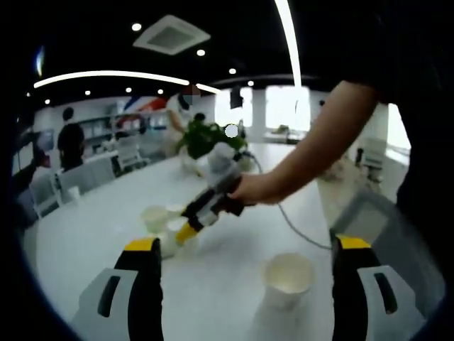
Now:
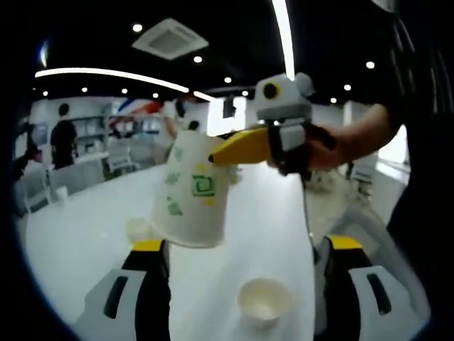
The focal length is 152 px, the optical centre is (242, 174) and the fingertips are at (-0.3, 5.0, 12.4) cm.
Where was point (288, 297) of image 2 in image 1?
[311, 270]
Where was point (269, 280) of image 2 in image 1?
[293, 254]
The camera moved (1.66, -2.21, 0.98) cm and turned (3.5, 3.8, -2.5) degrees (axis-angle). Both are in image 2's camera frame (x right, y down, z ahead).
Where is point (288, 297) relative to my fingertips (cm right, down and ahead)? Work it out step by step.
Match in image 1: (311, 270)
Lens distortion: too large to triangulate
Estimated depth ≈ 14.8 cm
Right of the camera ≈ 6.1 cm
Down from the camera ≈ 16.5 cm
Offset = (right, down, depth) − fingertips = (6.1, 16.5, 14.8) − (-0.3, 5.0, 12.4) = (6.4, 11.5, 2.4) cm
Between the fingers? no
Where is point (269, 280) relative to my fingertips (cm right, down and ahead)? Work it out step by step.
Match in image 1: (293, 254)
Lens distortion: too large to triangulate
Estimated depth ≈ 17.8 cm
Right of the camera ≈ 3.9 cm
Down from the camera ≈ 15.2 cm
Offset = (right, down, depth) − fingertips = (3.9, 15.2, 17.8) − (-0.3, 5.0, 12.4) = (4.2, 10.2, 5.4) cm
Between the fingers? no
